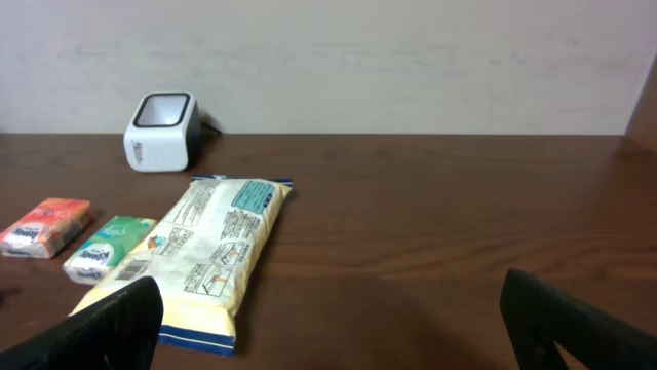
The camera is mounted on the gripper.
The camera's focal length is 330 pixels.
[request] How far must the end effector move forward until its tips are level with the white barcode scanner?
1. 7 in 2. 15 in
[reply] 2. 15 in
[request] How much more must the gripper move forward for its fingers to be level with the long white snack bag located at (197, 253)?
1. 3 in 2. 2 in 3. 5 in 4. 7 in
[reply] 4. 7 in
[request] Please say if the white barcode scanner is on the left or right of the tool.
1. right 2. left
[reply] 2. left
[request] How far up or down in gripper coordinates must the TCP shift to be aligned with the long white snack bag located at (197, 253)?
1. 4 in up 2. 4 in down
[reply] 2. 4 in down
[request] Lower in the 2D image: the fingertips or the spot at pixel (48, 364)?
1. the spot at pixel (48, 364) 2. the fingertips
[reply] 1. the spot at pixel (48, 364)
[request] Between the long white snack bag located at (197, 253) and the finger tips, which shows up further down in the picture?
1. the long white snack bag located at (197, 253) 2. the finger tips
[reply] 2. the finger tips
